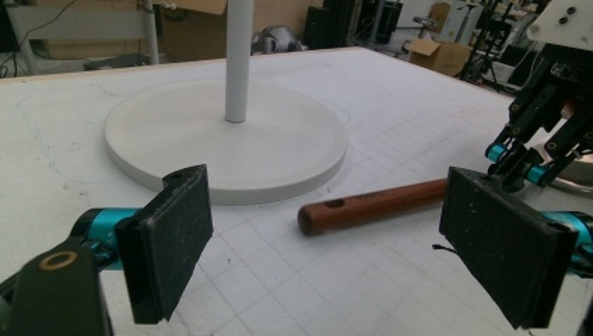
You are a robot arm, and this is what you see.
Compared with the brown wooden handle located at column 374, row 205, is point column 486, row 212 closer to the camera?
Yes

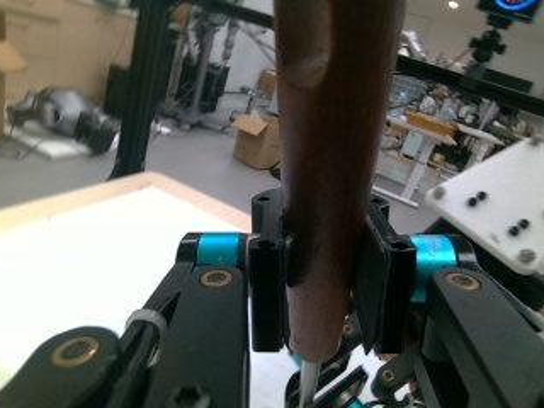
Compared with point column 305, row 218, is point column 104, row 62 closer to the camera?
No

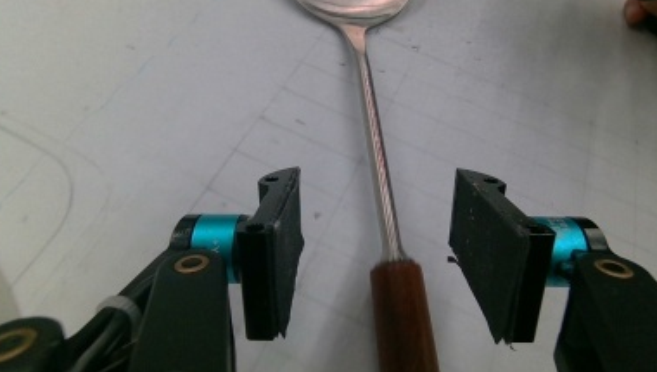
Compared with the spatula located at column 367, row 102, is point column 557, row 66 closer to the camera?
No

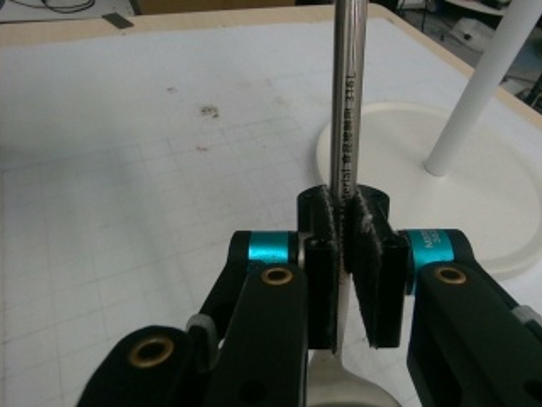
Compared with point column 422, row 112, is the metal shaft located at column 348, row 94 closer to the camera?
Yes

